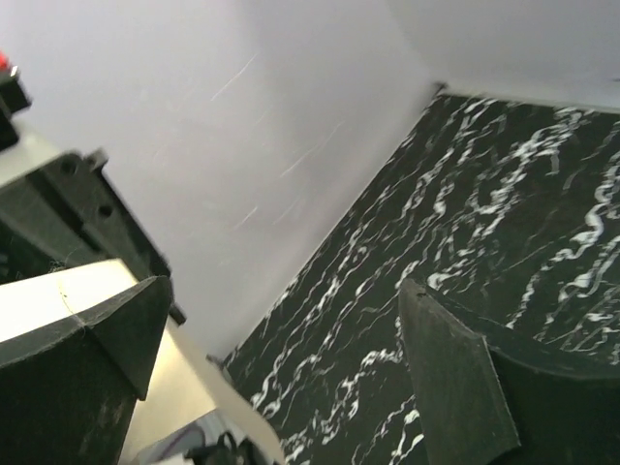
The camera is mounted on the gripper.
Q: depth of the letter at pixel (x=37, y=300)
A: Looks like 0.176 metres.
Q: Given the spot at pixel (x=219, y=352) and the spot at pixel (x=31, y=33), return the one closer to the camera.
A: The spot at pixel (x=31, y=33) is the nearer one.
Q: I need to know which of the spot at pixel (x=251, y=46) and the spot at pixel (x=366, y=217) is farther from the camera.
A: The more distant is the spot at pixel (x=366, y=217).
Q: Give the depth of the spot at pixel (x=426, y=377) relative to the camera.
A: About 0.117 metres.
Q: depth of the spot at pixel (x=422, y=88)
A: I'd say 0.892 metres.
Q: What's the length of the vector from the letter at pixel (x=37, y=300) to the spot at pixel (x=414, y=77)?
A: It comes to 0.847 metres.
